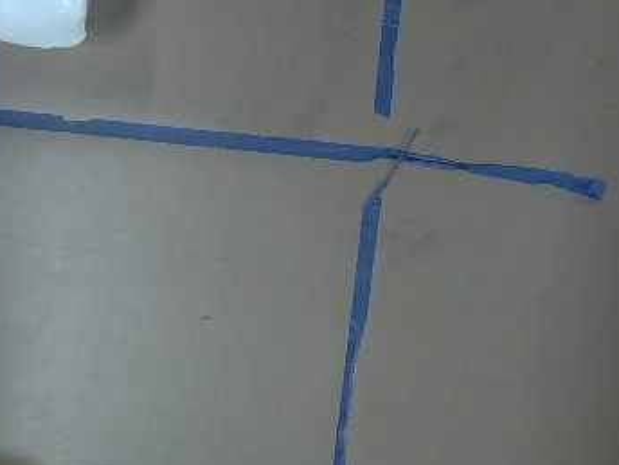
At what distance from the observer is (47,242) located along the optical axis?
1.676 feet

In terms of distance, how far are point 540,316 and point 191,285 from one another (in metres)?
0.213

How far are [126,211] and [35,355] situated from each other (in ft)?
0.354

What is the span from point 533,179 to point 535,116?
3.7cm

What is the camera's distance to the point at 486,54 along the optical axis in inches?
19.23

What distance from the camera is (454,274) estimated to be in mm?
508

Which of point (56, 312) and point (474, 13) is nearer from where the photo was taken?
point (474, 13)

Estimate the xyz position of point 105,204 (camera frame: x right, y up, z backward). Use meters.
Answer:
(-0.124, 0.017, -0.506)

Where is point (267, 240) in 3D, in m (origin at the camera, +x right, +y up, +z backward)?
(-0.026, -0.005, -0.507)

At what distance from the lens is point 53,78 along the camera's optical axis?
1.627 ft

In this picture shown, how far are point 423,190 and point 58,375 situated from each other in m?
0.253

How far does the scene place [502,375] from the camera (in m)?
0.517

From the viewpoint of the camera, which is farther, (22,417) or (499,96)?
(22,417)

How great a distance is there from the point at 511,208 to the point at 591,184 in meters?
0.048

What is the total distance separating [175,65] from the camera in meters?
0.493

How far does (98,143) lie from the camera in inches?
19.73

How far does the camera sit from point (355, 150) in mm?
498

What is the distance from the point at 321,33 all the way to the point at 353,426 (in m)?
0.240

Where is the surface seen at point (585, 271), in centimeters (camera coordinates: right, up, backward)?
(16.6, -2.3, -50.6)

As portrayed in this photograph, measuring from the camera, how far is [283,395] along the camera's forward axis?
1.712 ft

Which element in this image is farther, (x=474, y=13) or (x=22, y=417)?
(x=22, y=417)
